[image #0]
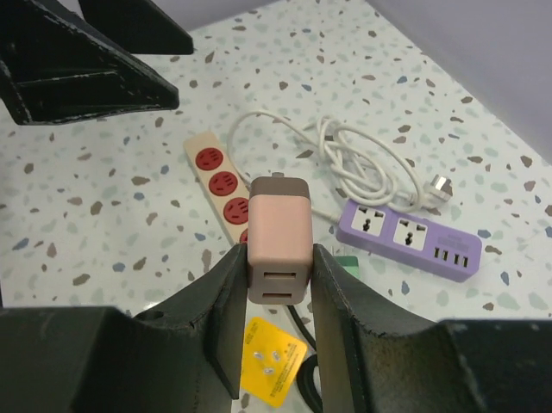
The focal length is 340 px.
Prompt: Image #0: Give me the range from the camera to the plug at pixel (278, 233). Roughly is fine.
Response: 13 cm

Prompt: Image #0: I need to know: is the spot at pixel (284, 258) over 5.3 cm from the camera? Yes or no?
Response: yes

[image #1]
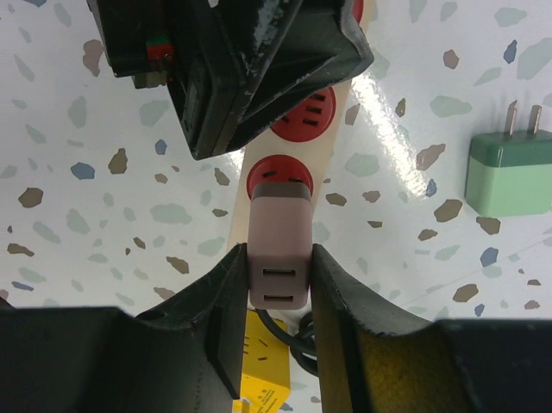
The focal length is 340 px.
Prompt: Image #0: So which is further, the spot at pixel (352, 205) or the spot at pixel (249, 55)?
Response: the spot at pixel (249, 55)

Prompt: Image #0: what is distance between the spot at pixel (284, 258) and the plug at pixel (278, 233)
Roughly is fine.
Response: 1 cm

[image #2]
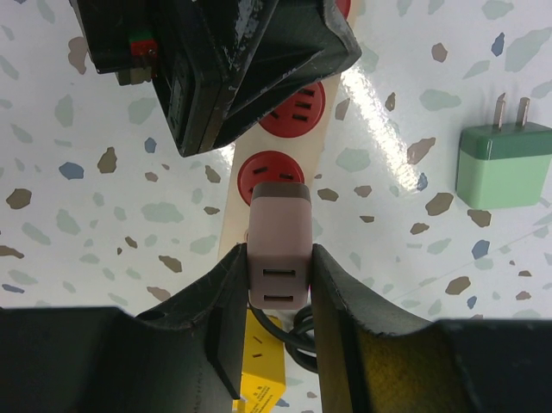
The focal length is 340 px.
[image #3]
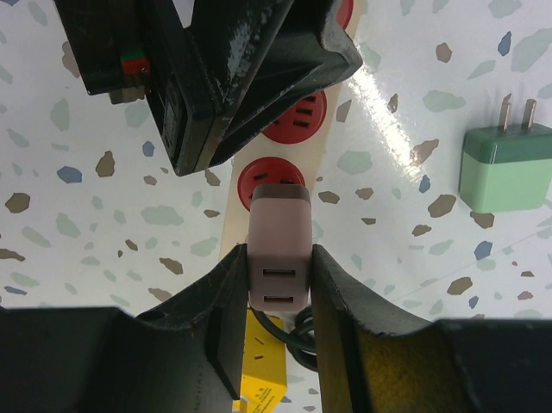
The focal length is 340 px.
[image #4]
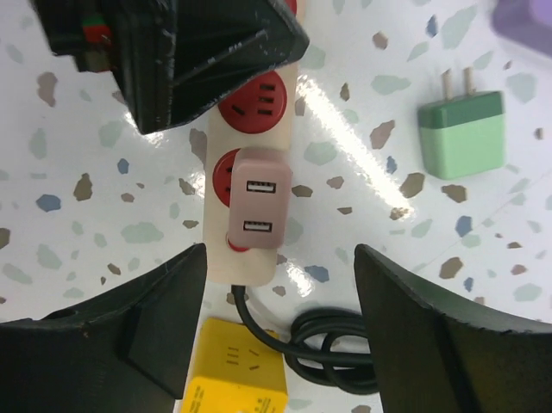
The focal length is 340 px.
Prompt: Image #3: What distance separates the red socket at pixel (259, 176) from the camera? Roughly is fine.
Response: 18 cm

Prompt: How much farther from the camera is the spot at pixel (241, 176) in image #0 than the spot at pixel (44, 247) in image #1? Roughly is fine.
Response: 21 cm

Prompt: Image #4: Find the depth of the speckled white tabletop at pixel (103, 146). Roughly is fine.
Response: 21 cm

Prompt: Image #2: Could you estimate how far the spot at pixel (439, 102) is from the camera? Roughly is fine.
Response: 20 cm

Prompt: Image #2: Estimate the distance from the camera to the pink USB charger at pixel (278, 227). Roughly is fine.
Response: 13 cm

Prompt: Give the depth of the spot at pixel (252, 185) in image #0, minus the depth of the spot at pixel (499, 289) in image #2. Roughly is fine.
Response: -10 cm

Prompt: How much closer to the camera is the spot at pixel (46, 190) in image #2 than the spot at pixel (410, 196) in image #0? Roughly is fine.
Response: 19 cm

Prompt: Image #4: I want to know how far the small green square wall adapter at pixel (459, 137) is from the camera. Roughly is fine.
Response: 19 cm

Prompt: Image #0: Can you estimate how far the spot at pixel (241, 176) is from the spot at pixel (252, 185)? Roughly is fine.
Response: 31 cm

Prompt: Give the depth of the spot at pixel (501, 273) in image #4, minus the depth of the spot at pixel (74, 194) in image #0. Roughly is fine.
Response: -21 cm

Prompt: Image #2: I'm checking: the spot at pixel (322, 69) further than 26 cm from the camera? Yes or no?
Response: no

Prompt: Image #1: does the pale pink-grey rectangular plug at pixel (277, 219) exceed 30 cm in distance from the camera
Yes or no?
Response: no

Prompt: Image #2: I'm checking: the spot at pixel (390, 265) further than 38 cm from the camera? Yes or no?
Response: no

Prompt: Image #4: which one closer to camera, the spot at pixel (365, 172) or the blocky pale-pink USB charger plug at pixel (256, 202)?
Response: the blocky pale-pink USB charger plug at pixel (256, 202)

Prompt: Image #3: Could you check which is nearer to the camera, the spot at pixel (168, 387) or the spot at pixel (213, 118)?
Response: the spot at pixel (168, 387)

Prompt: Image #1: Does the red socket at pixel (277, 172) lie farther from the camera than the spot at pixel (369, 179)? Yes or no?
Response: no

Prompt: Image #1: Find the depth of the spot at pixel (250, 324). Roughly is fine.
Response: 24 cm

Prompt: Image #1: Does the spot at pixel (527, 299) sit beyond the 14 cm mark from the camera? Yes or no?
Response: yes

